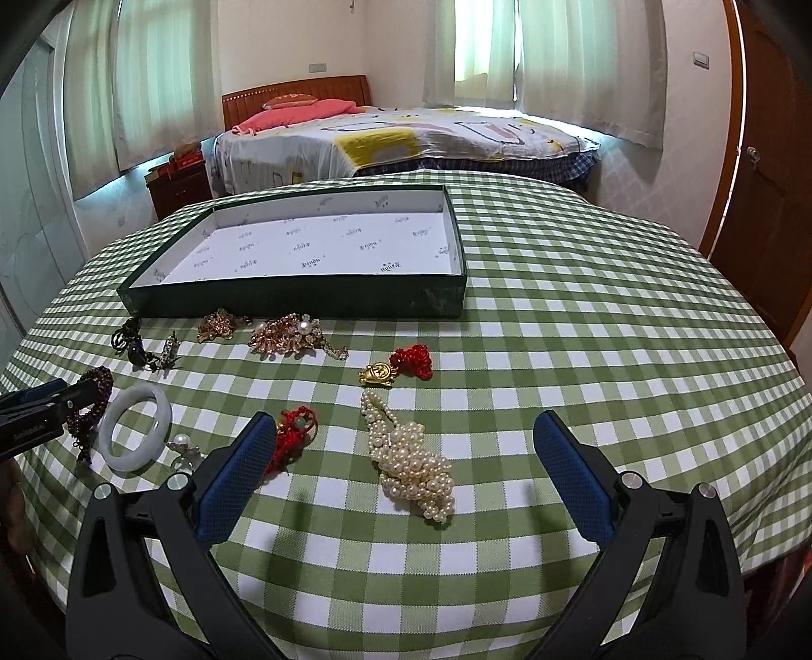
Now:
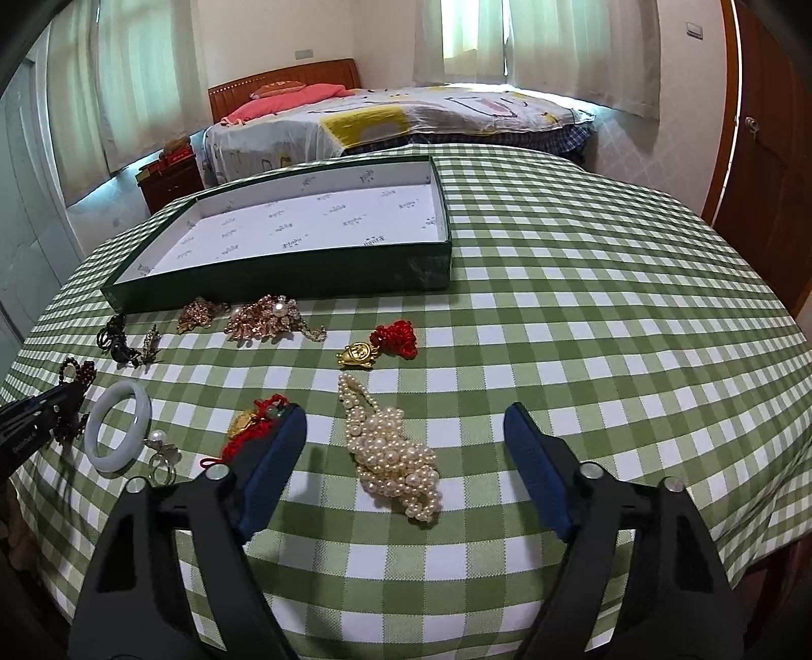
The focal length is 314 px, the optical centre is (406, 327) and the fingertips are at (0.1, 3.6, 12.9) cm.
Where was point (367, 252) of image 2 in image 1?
[386, 280]
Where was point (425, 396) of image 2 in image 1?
[439, 414]
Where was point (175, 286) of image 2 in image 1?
[196, 295]
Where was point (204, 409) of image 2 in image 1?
[228, 417]
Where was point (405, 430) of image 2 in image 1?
[424, 442]
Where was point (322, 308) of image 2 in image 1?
[343, 328]
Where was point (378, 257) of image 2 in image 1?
[397, 284]
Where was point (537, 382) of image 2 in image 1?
[538, 404]
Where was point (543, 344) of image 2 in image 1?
[545, 371]
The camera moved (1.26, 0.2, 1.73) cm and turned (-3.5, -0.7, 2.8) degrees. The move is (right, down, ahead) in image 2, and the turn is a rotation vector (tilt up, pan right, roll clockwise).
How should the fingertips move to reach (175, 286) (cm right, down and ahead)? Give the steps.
In image 1: (196, 295)
Lens distortion: too large to triangulate
Depth ≈ 19.5 cm
Right of the camera ≈ -18.0 cm
Down from the camera ≈ -3.2 cm
Offset = (right, down, depth) - fingertips = (-18.0, -3.2, 19.5) - (0.1, 3.6, 12.9) = (-18.1, -6.8, 6.6) cm
If I closed now, would that point be between the fingertips? no
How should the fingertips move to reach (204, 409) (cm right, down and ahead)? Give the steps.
In image 1: (228, 417)
Lens distortion: too large to triangulate
Depth ≈ 14.3 cm
Right of the camera ≈ -11.2 cm
Down from the camera ≈ 4.6 cm
Offset = (right, down, depth) - fingertips = (-11.2, 4.6, 14.3) - (0.1, 3.6, 12.9) = (-11.3, 1.0, 1.4) cm
If I closed now, would that point be between the fingertips? no
